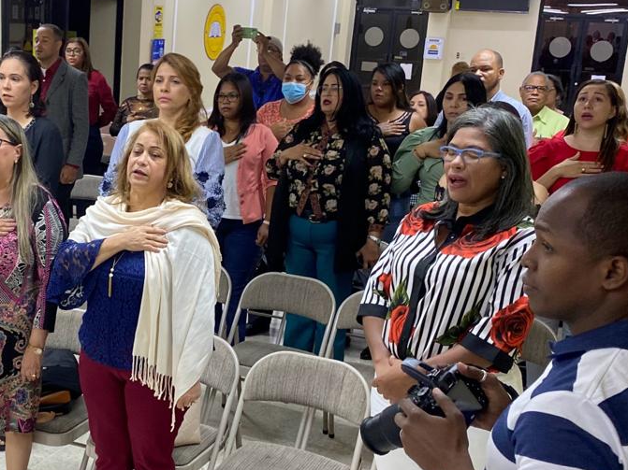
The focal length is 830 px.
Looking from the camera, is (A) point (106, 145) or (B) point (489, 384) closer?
(B) point (489, 384)

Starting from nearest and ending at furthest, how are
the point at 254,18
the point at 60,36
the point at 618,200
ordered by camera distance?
the point at 618,200 → the point at 60,36 → the point at 254,18

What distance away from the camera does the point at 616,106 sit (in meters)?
4.31

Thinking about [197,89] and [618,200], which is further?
[197,89]

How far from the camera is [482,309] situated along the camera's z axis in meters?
2.29

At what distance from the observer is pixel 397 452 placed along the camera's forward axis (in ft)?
7.63

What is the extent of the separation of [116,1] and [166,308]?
7.73 meters

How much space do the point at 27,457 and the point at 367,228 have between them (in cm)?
196

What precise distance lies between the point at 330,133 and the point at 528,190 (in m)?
1.92

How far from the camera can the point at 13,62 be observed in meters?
3.69

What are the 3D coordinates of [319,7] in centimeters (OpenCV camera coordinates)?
(8, -352, 1282)

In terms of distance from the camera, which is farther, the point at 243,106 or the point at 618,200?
the point at 243,106

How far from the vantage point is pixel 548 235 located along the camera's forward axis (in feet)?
4.07

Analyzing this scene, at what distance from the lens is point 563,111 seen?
13203 mm

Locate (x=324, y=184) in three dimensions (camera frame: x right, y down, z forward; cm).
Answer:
(5, -25, 412)

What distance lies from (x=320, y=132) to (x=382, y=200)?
1.54 ft

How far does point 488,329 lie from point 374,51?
468 inches

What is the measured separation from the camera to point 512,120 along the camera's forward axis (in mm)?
2381

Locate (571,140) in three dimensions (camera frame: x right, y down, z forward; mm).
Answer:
(1341, -495, 4431)

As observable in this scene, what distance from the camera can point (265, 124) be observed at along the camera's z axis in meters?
5.08

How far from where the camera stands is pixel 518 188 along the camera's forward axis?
2341mm

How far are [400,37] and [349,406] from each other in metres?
11.2

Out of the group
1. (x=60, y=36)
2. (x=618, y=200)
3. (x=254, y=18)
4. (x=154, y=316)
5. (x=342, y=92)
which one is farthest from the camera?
(x=254, y=18)
